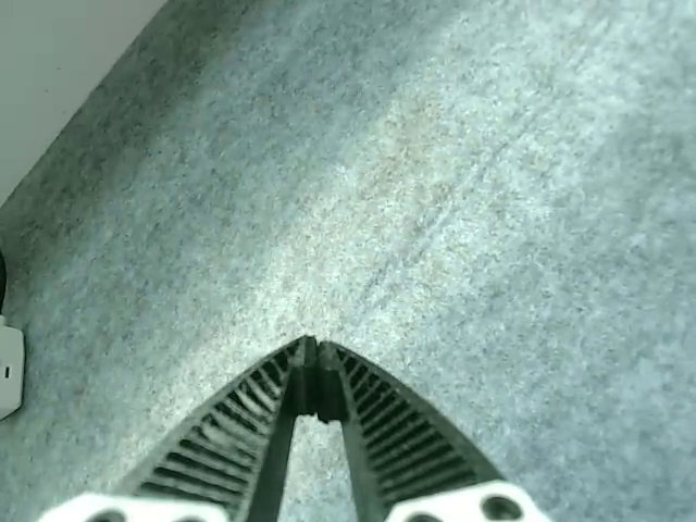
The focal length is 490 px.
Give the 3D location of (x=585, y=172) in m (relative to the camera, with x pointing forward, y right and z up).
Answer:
(0.178, 0.082, 0.032)

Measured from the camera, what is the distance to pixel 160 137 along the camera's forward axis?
1.002ft

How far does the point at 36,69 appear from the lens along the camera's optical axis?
1.103 feet

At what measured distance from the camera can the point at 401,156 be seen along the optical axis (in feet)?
0.71

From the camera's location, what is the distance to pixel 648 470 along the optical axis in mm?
138

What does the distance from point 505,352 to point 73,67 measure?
0.36 metres

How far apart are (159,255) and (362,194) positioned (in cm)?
12.1

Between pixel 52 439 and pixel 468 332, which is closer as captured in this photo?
pixel 468 332

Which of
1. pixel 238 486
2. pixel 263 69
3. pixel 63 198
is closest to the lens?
pixel 238 486

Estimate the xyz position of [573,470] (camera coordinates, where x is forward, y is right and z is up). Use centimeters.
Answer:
(14.6, 6.3, -6.2)

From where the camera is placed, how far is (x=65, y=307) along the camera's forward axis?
28.3 cm

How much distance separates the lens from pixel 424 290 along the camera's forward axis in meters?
0.19

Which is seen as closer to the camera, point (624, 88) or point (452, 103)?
point (624, 88)

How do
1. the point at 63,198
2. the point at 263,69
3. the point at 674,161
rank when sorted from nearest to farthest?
the point at 674,161 < the point at 263,69 < the point at 63,198

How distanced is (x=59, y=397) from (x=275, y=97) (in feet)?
0.64

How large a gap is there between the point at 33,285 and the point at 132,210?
3.31 inches

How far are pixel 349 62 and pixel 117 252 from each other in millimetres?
167

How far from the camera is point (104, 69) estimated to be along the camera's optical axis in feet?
1.20

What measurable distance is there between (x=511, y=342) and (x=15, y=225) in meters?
0.34

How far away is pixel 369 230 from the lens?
20.9cm

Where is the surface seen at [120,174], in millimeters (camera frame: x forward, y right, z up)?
(310, -151, 55)

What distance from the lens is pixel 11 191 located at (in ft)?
1.19

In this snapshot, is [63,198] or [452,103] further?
[63,198]
